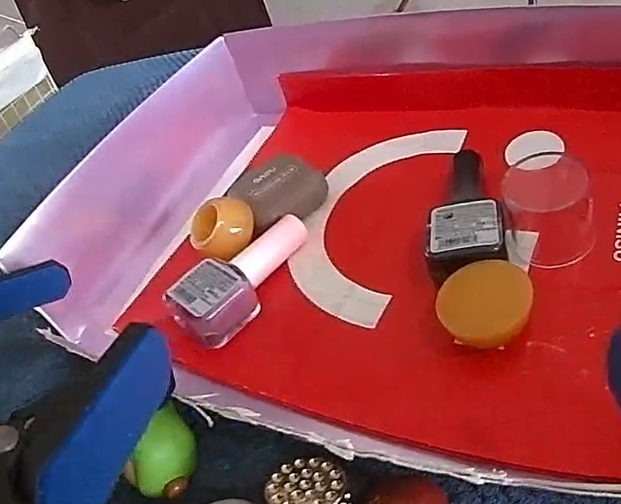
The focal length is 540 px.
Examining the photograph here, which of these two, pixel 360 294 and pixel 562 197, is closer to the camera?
pixel 562 197

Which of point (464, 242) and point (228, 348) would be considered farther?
point (228, 348)

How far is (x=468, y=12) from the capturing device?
263 millimetres

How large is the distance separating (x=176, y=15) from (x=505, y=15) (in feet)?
3.737

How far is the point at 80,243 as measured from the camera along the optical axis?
0.282 m

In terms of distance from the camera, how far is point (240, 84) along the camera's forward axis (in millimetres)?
378

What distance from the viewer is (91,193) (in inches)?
11.25

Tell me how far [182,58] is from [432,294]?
44.6 cm

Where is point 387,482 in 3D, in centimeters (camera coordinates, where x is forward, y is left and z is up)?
(16.0, -2.2, -7.5)

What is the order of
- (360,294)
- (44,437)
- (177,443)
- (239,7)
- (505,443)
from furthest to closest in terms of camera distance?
1. (239,7)
2. (360,294)
3. (177,443)
4. (505,443)
5. (44,437)

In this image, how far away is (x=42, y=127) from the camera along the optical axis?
0.567 metres

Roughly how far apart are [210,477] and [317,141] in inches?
8.59

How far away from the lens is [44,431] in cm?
7.8

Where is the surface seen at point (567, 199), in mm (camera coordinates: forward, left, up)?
(192, -100, 19)

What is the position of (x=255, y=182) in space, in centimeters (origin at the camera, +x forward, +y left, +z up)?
(30.1, 3.1, 3.8)

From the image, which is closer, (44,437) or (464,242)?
(44,437)

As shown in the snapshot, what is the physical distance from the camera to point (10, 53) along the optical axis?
77.4 centimetres

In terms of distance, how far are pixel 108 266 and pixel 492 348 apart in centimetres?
21.7

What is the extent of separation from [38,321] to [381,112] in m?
0.260

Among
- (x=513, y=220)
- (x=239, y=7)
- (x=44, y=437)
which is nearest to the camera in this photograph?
(x=44, y=437)

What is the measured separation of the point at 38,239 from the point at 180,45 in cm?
111.1

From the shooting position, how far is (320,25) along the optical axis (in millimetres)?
314

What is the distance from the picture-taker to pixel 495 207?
22.2 cm
